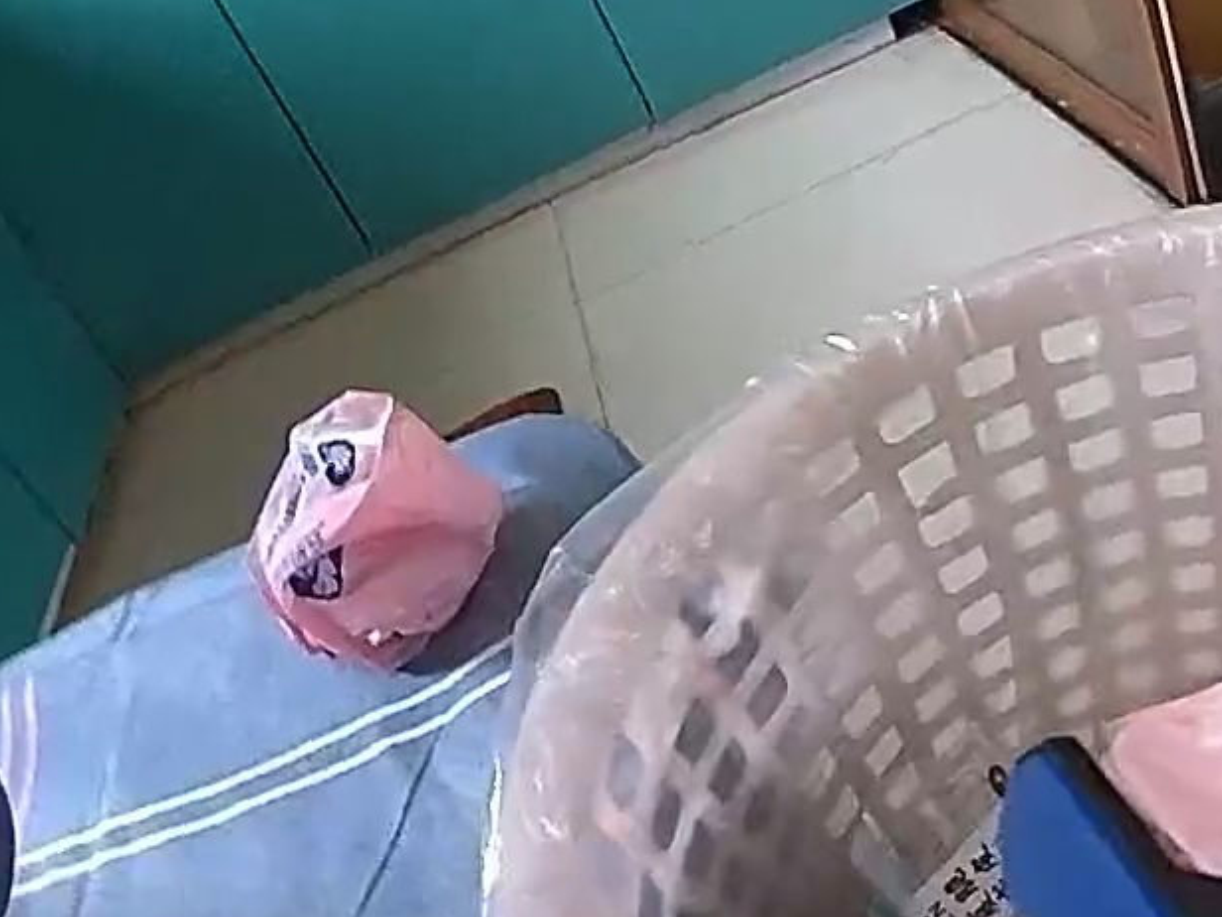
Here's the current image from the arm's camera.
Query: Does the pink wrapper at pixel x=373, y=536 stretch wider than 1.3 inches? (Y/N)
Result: Y
